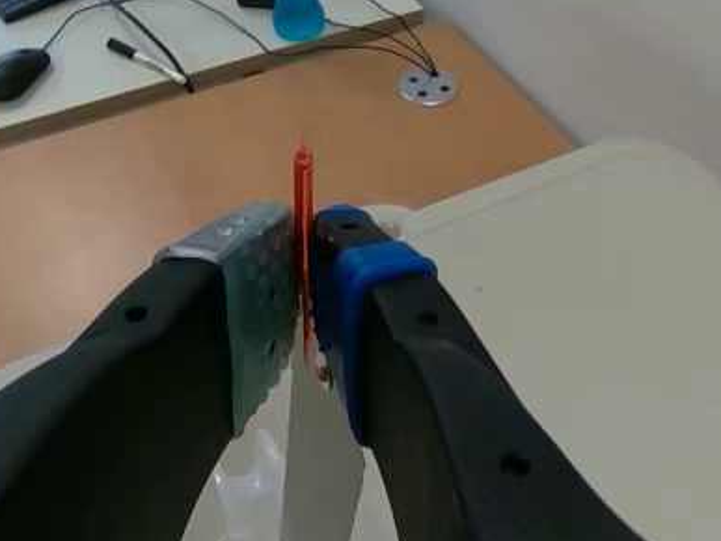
Q1. What is the depth value of the surface at (97, 178)?
A1. The estimated depth of the surface at (97, 178) from the camera is 80.2 cm.

Q2. What is the depth value of the surface at (185, 329)?
A2. The estimated depth of the surface at (185, 329) from the camera is 9.3 cm.

Q3. What is the depth value of the surface at (451, 172)?
A3. The estimated depth of the surface at (451, 172) from the camera is 81.3 cm.

Q4. What is the depth value of the surface at (612, 495)?
A4. The estimated depth of the surface at (612, 495) from the camera is 36.8 cm.

Q5. What is the depth value of the surface at (574, 157)?
A5. The estimated depth of the surface at (574, 157) from the camera is 50.8 cm.

